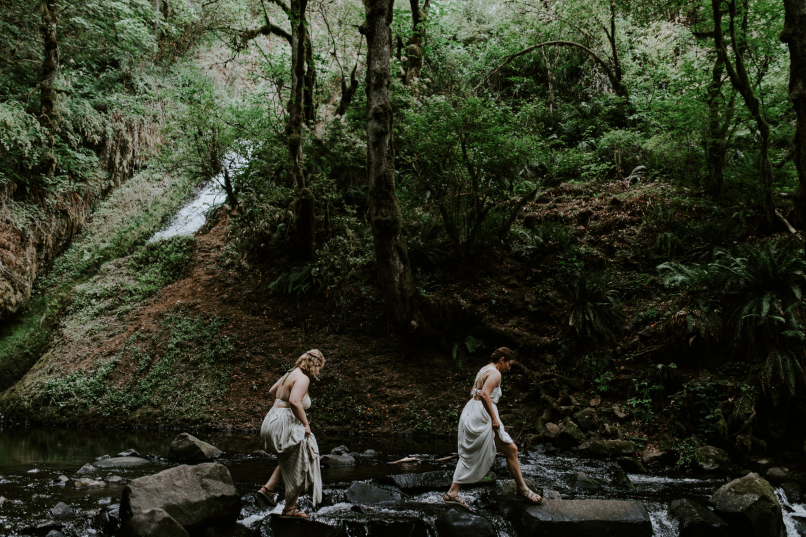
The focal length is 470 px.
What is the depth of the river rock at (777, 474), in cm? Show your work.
Endpoints: (765, 476), (790, 476)
True span ≈ 35.1 cm
Span in pixels = 790 − 765 = 25 px
Depth = focal length × true span ÷ span in pixels = 470 × 35.1 ÷ 25 = 659.9 cm
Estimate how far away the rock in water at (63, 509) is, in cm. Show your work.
Endpoints: (50, 510), (73, 510)
True span ≈ 23.7 cm
Span in pixels = 73 − 50 = 23 px
Depth = focal length × true span ÷ span in pixels = 470 × 23.7 ÷ 23 = 484.3 cm
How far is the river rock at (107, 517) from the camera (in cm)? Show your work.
Endpoints: (110, 504), (110, 535)
True span ≈ 30.1 cm
Span in pixels = 535 − 504 = 31 px
Depth = focal length × true span ÷ span in pixels = 470 × 30.1 ÷ 31 = 456.4 cm
